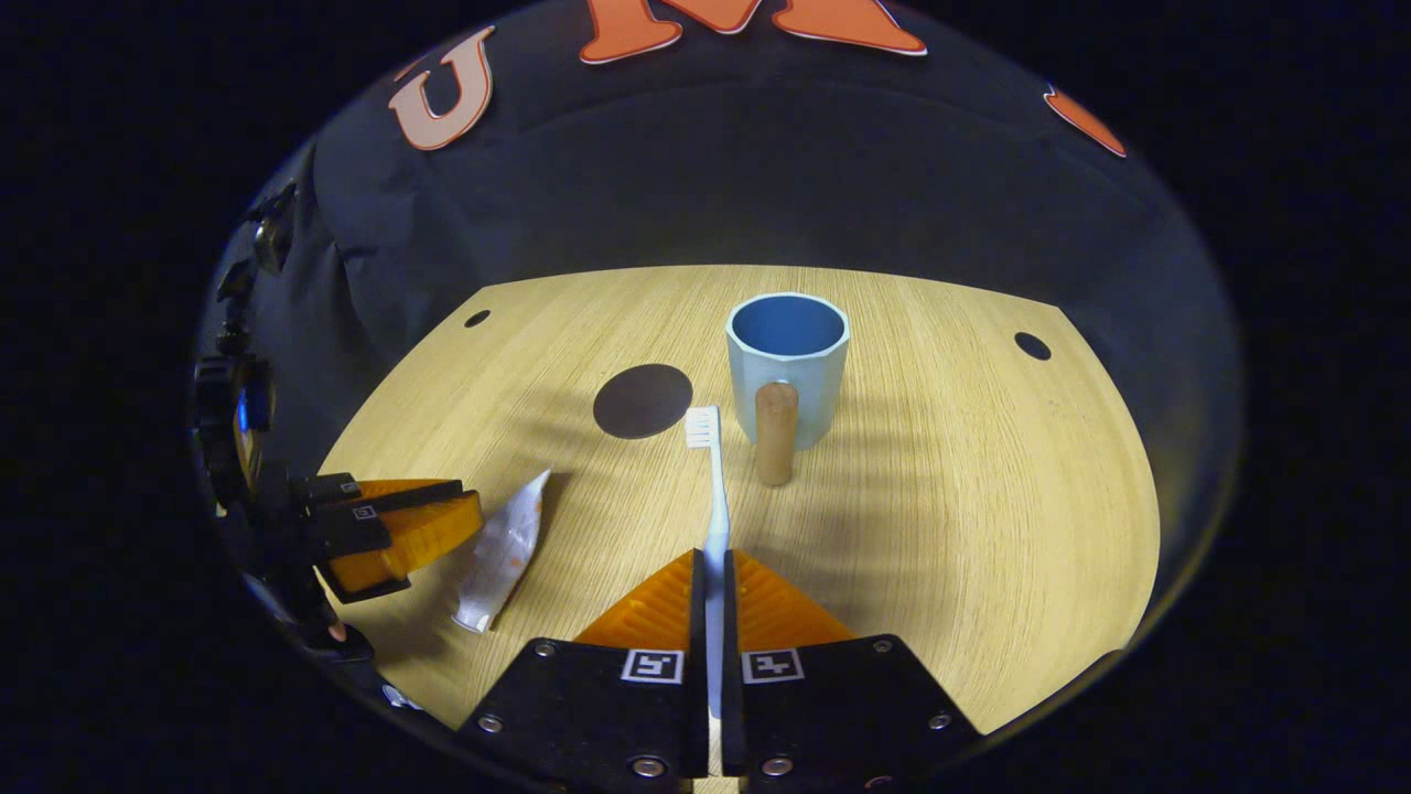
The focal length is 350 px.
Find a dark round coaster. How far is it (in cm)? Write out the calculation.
Position in the image: (642, 400)
Endpoints: (593, 417), (692, 385)
Size in pixels = √((692 - 593)² + (417 - 385)²) = 104 px
Physical size ≈ 10.4 cm
Depth = focal length · physical size / size in pixels = 350 · 10.4 / 104 = 35.0 cm
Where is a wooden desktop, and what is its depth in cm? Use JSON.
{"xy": [969, 518], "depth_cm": 20.5}
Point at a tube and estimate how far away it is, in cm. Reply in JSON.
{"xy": [505, 553], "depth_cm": 22.3}
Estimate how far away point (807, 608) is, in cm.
9.6
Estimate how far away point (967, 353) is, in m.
0.33
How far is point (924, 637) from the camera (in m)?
0.15
